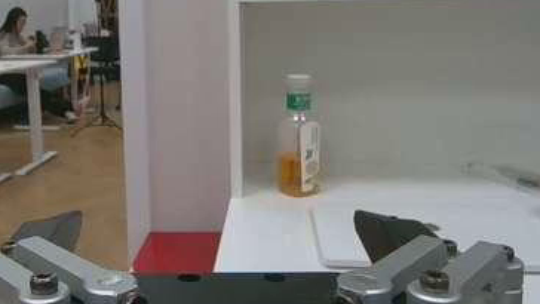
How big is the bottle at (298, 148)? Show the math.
True size ≈ 20.4 cm
Opposite edges: (298, 74), (298, 196)
Apparent size = 196 - 74 = 122 px
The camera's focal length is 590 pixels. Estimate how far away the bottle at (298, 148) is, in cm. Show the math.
Depth = focal length * true size / apparent size = 590 * 20.4 / 122 = 98.7 cm
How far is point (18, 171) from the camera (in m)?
4.042
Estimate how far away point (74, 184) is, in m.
3.727
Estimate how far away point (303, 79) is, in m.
0.971
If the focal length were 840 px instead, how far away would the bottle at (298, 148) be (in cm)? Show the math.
Depth = focal length * true size / apparent size = 840 * 20.4 / 122 = 140.5 cm
